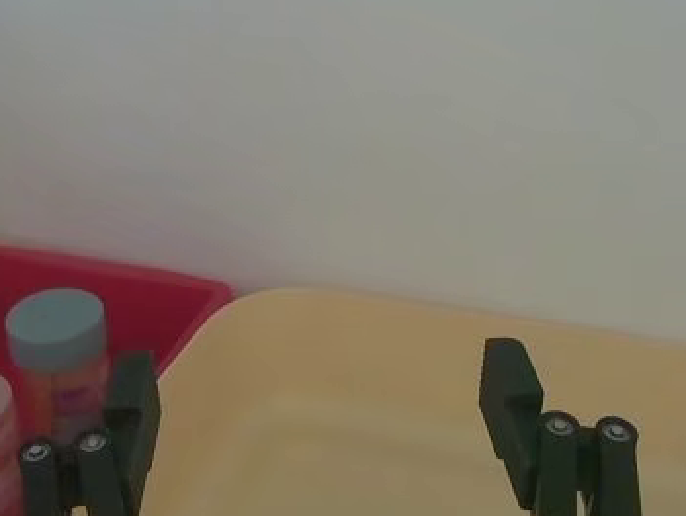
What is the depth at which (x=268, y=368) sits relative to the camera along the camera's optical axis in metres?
0.44

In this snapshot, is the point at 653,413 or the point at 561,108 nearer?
the point at 561,108

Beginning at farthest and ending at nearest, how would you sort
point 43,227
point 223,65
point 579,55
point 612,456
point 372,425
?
point 43,227
point 372,425
point 223,65
point 579,55
point 612,456

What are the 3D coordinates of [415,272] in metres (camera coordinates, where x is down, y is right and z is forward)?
(0.008, 0.039, 0.426)

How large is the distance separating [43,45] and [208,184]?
0.413 ft

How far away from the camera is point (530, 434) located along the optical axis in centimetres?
15.7

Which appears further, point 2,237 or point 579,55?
point 2,237

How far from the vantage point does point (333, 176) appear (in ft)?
1.37

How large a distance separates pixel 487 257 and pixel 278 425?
0.15m

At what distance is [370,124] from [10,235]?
26.0 centimetres

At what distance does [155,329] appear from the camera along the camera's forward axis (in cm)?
46.1

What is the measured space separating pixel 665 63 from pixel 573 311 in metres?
0.13

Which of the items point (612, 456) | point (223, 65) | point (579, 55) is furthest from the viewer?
point (223, 65)

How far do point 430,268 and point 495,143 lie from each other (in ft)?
0.26

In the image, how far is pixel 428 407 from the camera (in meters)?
0.44

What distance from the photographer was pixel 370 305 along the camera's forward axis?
0.43 metres

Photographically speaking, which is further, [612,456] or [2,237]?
[2,237]

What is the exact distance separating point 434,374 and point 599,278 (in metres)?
0.10

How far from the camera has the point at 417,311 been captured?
0.42m

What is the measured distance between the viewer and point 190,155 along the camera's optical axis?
436 mm

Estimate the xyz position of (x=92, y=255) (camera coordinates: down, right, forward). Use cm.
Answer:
(-0.2, -16.0, 48.3)

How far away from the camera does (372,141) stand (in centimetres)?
40.0

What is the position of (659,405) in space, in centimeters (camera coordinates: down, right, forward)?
(7.5, 16.0, 40.5)
